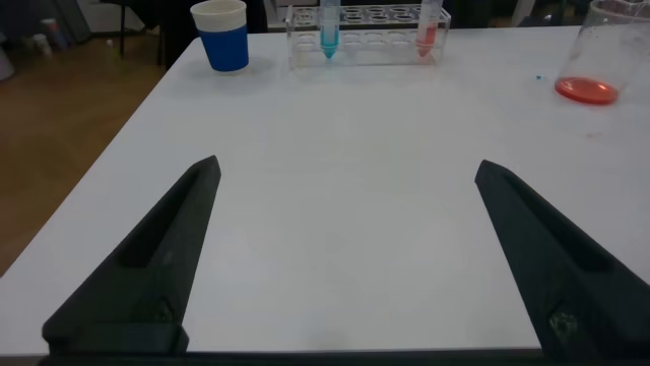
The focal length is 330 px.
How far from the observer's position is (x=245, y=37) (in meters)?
0.48

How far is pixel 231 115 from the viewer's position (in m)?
0.41

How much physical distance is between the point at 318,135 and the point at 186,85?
23.0cm

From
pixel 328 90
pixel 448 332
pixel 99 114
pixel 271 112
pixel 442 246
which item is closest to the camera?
pixel 448 332

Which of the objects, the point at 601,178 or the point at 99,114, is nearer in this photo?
the point at 601,178

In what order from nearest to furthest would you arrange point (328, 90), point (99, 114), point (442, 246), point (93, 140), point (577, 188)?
point (442, 246) < point (577, 188) < point (328, 90) < point (93, 140) < point (99, 114)

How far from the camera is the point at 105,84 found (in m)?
2.09

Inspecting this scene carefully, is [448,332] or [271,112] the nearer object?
[448,332]

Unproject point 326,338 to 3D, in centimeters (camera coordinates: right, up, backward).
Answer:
(0.5, -10.3, -21.6)

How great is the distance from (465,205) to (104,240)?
0.32 m

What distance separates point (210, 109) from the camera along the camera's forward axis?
426 millimetres

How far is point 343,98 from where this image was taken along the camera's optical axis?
0.44m

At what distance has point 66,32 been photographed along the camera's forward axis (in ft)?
8.38

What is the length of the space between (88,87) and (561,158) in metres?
2.49

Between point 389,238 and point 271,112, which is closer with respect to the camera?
point 389,238

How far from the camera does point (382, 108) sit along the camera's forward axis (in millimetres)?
420

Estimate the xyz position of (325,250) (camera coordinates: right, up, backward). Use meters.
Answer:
(0.005, -0.056, -0.266)

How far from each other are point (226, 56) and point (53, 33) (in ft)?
9.45

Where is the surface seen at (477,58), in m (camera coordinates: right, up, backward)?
(0.256, 0.199, -0.526)

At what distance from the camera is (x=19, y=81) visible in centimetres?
214.1

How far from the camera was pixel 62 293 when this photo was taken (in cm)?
24.3

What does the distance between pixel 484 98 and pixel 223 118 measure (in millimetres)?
342

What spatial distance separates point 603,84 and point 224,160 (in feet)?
1.50
